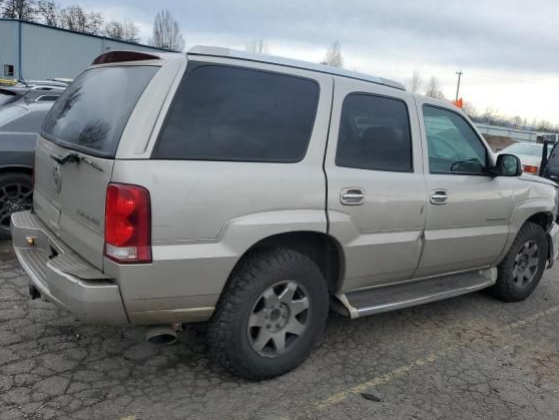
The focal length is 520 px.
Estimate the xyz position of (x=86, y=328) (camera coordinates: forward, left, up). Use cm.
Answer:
(391, 143, -88)

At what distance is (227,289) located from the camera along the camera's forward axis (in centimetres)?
306

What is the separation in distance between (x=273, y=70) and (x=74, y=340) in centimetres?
232

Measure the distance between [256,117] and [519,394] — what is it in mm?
2467

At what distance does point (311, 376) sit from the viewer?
343 centimetres

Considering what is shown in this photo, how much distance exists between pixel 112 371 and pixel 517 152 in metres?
12.0

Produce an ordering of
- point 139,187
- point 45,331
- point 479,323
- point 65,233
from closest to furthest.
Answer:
1. point 139,187
2. point 65,233
3. point 45,331
4. point 479,323

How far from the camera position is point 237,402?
307cm

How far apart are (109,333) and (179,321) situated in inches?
45.8

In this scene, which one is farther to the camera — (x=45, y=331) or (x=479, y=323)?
(x=479, y=323)

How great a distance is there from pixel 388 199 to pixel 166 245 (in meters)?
1.61

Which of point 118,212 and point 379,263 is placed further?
point 379,263

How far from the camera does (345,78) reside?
3.61m

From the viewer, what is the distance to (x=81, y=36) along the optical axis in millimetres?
37156

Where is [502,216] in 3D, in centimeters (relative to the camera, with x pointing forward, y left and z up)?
(456, -197, -5)

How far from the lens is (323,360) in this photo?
367 centimetres

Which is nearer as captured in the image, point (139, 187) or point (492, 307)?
point (139, 187)

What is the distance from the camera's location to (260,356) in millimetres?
3220

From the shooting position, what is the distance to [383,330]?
428 centimetres

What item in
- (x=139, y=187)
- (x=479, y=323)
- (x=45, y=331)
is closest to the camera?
(x=139, y=187)

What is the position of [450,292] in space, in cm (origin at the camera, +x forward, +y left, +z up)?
(423, -140, -67)

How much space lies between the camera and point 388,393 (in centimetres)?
328

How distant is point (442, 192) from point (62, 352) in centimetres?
295
